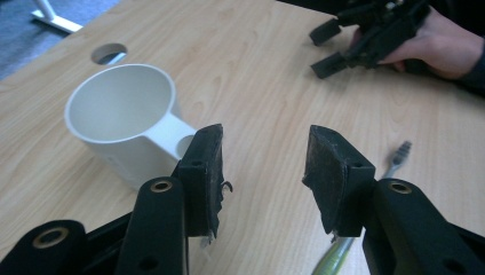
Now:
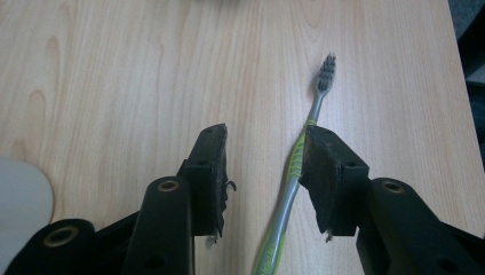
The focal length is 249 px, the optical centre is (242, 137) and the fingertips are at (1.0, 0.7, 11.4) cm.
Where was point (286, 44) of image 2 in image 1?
[373, 126]
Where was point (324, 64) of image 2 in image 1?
[401, 146]
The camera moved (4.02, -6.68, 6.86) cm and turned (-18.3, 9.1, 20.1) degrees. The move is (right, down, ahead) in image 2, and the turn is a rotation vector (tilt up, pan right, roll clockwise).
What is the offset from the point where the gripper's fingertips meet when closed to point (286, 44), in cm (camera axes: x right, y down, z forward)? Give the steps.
Same point in image 1: (373, 126)
Lens distortion: small
Without the rotation = (373, 126) rotated by (18.3, -9.1, -20.1) degrees = (310, 7)
Parallax in y = 7 - 44 = -37 px
Pixels from centre = 7 - 137 = -130 px
Depth = (focal length · move down - pixels from centre · move ahead) / parallax = (249 · (-6.68) - (-130) · 6.86) / (-37) = (-1663.32 - (-891.8)) / (-37) = -771.52 / (-37) = 20.9 cm
Right of the camera = (x - centre x) · depth / focal length = (286 - 242) · 20.9 / 249 = 3.7 cm
Down from the camera = (y - centre y) · depth / focal length = (44 - 137) · 20.9 / 249 = -7.8 cm
Offset = (right, down, depth) - fingertips = (3.7, -7.8, 20.9) - (1.0, 0.7, 11.4) = (2.7, -8.5, 9.5) cm
Between the fingers? no
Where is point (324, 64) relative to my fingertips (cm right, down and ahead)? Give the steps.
Same point in image 1: (401, 146)
Lens distortion: small
Without the rotation = (401, 146) rotated by (18.3, -9.1, -20.1) degrees = (340, 20)
Parallax in y = 20 - 64 = -44 px
Pixels from centre = 20 - 137 = -117 px
Depth = (focal length · move down - pixels from centre · move ahead) / parallax = (249 · (-6.68) - (-117) · 6.86) / (-44) = (-1663.32 - (-802.62)) / (-44) = -860.7 / (-44) = 19.6 cm
Right of the camera = (x - centre x) · depth / focal length = (324 - 242) · 19.6 / 249 = 6.5 cm
Down from the camera = (y - centre y) · depth / focal length = (64 - 137) · 19.6 / 249 = -5.7 cm
Offset = (right, down, depth) - fingertips = (6.5, -5.7, 19.6) - (1.0, 0.7, 11.4) = (5.5, -6.4, 8.2) cm
Between the fingers? no
